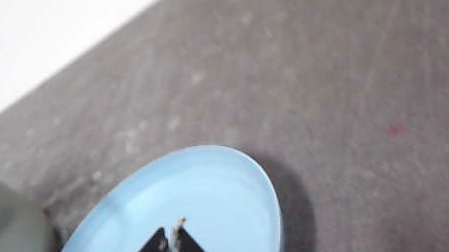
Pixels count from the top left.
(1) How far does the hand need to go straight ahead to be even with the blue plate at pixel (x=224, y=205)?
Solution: 6.3 in.
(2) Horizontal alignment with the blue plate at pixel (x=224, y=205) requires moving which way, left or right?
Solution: Right.
